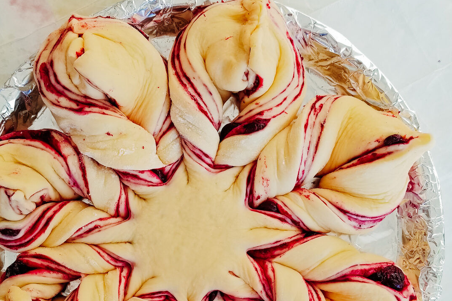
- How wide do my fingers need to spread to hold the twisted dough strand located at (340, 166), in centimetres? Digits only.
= 8.2
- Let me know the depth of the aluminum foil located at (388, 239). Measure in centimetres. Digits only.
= 45.2
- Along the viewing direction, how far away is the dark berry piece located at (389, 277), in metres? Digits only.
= 0.388
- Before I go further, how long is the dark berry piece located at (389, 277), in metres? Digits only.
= 0.021
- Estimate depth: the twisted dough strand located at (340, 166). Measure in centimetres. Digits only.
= 40.7
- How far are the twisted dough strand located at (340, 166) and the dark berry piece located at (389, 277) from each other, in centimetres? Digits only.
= 7.2
